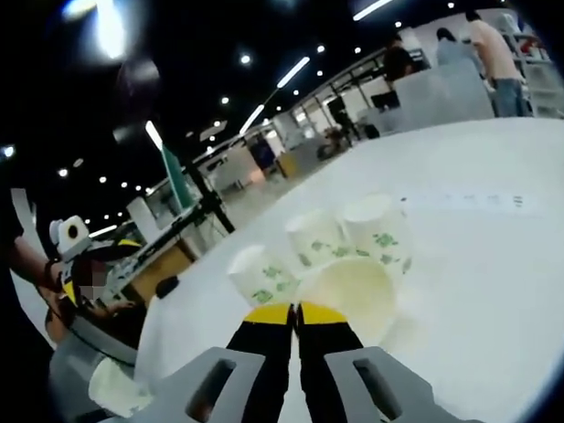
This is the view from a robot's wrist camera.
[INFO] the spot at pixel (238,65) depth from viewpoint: 10 feet
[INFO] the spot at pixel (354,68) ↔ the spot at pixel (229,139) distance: 14 feet
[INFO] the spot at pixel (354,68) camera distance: 14 feet
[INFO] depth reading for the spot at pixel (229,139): 17 feet
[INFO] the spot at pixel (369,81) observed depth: 14 feet
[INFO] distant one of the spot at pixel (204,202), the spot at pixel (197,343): the spot at pixel (204,202)
